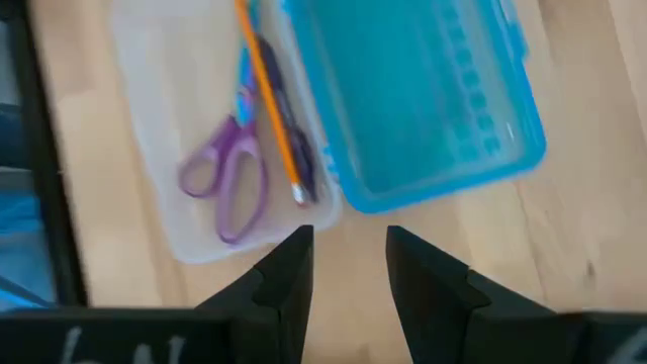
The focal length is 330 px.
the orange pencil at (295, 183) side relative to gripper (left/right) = left
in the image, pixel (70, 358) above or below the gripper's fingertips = below
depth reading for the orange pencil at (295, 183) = 10.1 inches
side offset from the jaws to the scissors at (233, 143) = left by 3.2 inches
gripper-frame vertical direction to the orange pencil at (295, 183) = down
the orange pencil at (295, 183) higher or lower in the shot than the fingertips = higher
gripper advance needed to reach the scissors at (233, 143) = 6.7 inches
